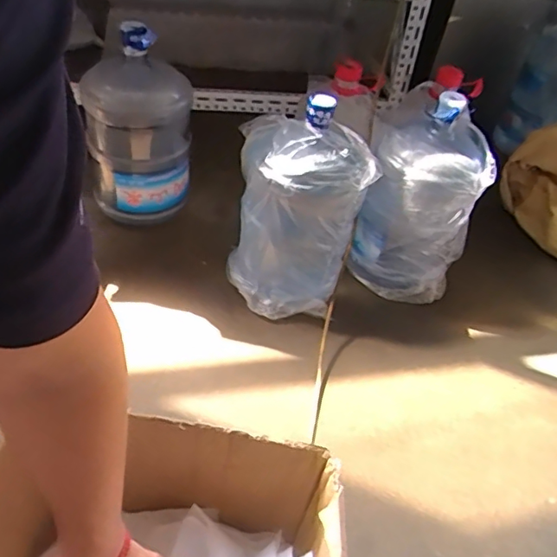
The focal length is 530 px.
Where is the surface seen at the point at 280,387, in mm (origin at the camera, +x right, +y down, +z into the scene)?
(5, 228, 1118)

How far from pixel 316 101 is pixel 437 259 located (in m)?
0.465

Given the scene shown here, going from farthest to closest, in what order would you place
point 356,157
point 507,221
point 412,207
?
point 507,221, point 412,207, point 356,157

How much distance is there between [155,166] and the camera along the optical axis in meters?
1.307

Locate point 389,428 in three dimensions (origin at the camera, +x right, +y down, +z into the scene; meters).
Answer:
(0.224, 0.303, 1.075)

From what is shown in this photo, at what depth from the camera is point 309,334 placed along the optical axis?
122.4 cm

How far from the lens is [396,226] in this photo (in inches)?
45.87

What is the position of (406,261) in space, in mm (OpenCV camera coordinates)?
(296, -39, 1236)

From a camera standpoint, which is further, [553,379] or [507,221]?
[507,221]

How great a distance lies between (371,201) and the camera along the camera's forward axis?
3.934 ft

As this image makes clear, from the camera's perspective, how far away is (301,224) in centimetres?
107.8

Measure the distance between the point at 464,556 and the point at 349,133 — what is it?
819 mm

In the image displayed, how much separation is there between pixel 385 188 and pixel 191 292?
53.7 cm

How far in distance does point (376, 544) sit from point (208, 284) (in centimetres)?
69.6

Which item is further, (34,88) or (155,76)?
(155,76)

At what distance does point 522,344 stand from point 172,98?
1.000 meters

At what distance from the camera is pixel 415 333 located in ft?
4.084

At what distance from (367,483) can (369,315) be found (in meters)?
0.390

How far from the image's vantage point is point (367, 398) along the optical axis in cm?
111.3

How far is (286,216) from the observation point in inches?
42.80

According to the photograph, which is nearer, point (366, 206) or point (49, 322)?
point (49, 322)

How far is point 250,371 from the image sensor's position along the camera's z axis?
114.5cm

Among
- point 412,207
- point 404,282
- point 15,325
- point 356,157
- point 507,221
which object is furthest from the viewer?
point 507,221
